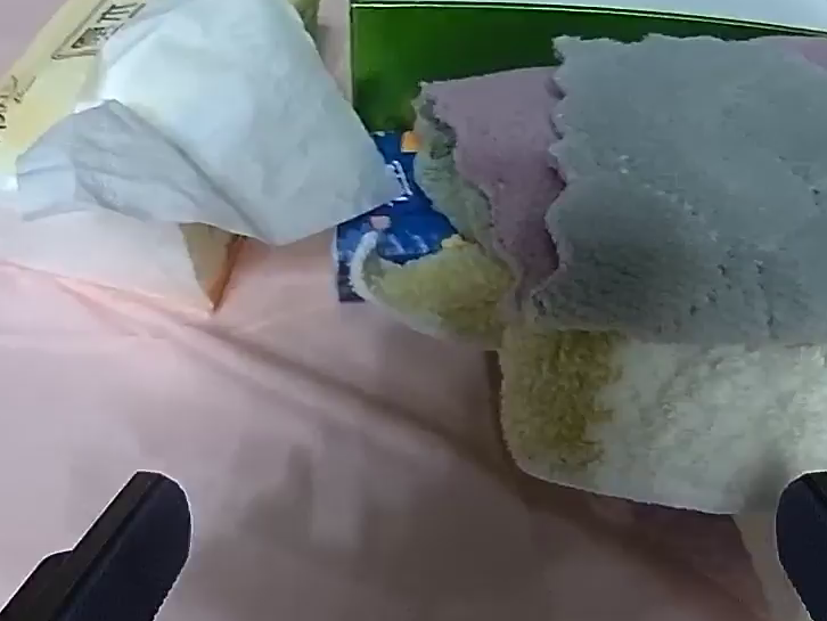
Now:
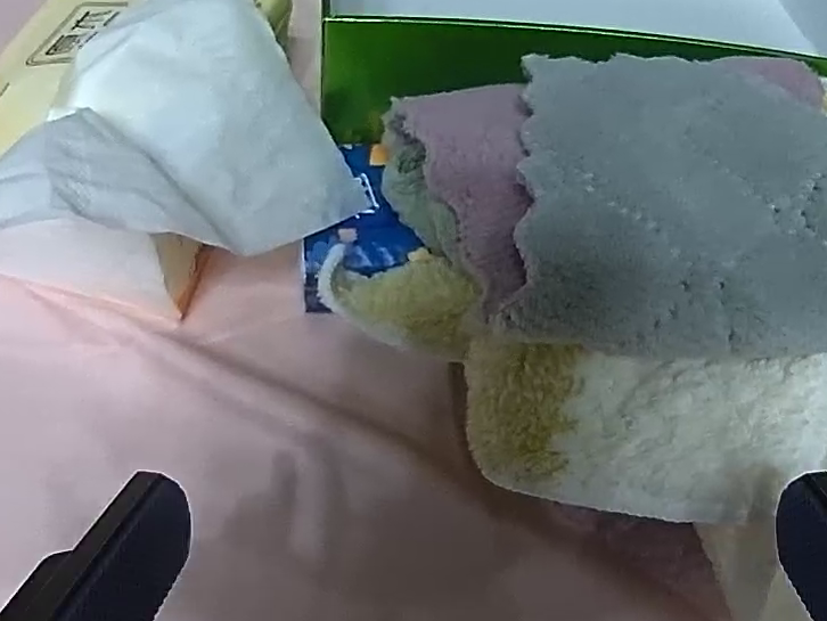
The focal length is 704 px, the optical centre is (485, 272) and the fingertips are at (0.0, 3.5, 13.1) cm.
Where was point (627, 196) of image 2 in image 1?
[662, 178]
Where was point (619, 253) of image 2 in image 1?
[655, 237]
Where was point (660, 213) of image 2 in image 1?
[697, 196]
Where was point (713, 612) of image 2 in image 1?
[755, 605]
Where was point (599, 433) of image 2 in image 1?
[637, 422]
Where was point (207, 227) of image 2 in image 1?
[237, 216]
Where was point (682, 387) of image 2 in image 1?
[721, 375]
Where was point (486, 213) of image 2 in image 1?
[519, 198]
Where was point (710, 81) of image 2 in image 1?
[747, 61]
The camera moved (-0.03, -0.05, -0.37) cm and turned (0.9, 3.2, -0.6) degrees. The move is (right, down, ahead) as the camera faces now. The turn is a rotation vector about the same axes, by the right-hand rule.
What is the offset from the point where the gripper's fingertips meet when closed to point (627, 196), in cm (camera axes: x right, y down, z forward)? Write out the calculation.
In image 1: (662, 178)
Lens distortion: small
Corrected for the turn = (662, 178) rotated by (-0.9, -3.2, 0.6) degrees = (621, 192)
Parallax in x = 621 - 627 = -6 px, too small to triangulate
Depth by eye ≈ 12.8 cm
Right of the camera = (x - centre x) * depth / focal length = (627 - 485) * 12.8 / 704 = 2.6 cm
Down from the camera = (y - centre y) * depth / focal length = (196 - 272) * 12.8 / 704 = -1.4 cm
Offset = (right, down, depth) - fingertips = (2.6, -1.4, 12.8) - (0.0, 3.5, 13.1) = (2.6, -4.9, -0.3) cm
Between the fingers? no
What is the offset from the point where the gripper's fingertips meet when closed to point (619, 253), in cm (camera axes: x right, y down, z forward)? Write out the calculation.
In image 1: (655, 237)
Lens distortion: small
Corrected for the turn = (655, 237) rotated by (-0.9, -3.2, 0.6) degrees = (614, 250)
Parallax in x = 614 - 619 = -5 px, too small to triangulate
Depth by eye ≈ 11.9 cm
Right of the camera = (x - centre x) * depth / focal length = (619 - 485) * 11.9 / 704 = 2.3 cm
Down from the camera = (y - centre y) * depth / focal length = (253 - 272) * 11.9 / 704 = -0.3 cm
Offset = (right, down, depth) - fingertips = (2.3, -0.3, 11.9) - (0.0, 3.5, 13.1) = (2.3, -3.8, -1.2) cm
Between the fingers? no
